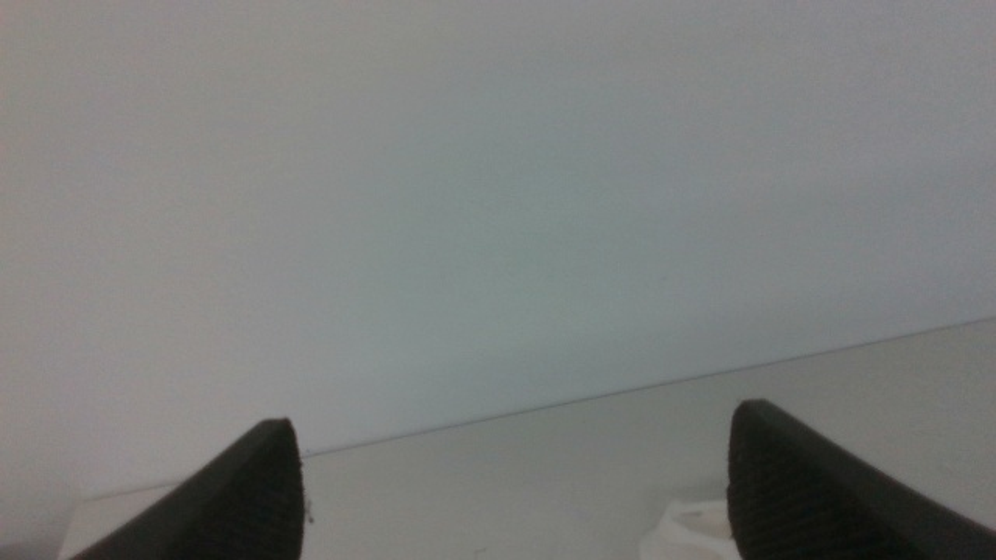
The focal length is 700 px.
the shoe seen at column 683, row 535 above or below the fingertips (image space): below
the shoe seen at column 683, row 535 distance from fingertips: 397mm
